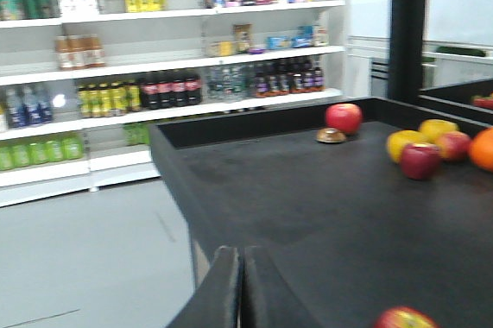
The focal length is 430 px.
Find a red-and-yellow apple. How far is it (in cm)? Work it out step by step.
Location: (454, 142)
Edge pixels: (452, 131), (452, 161)
Apparent size = 161 - 131 = 30 px
True size ~ 6.8 cm
Depth = focal length * true size / apparent size = 430 * 6.8 / 30 = 97.5 cm
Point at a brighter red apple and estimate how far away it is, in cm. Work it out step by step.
Location: (420, 159)
Edge pixels: (420, 142), (420, 179)
Apparent size = 179 - 142 = 37 px
True size ~ 7.6 cm
Depth = focal length * true size / apparent size = 430 * 7.6 / 37 = 88.3 cm
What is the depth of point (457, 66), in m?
1.90
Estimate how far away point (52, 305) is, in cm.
164.0
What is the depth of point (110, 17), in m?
2.45
